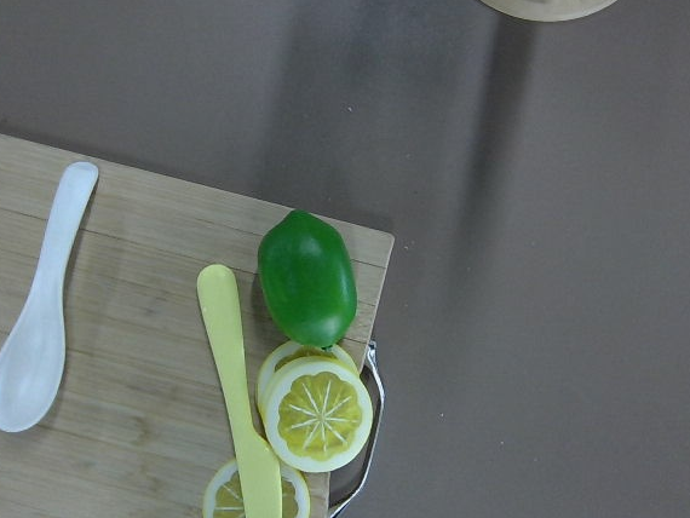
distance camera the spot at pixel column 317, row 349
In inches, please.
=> About 12.2 inches
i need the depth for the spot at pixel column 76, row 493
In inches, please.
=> About 12.3 inches
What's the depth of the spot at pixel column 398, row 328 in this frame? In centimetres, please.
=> About 33.9 centimetres
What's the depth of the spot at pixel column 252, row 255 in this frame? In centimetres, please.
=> About 32.0 centimetres
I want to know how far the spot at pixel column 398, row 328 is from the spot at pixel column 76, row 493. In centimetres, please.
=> About 20.4 centimetres
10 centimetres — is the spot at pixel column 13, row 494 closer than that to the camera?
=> Nope
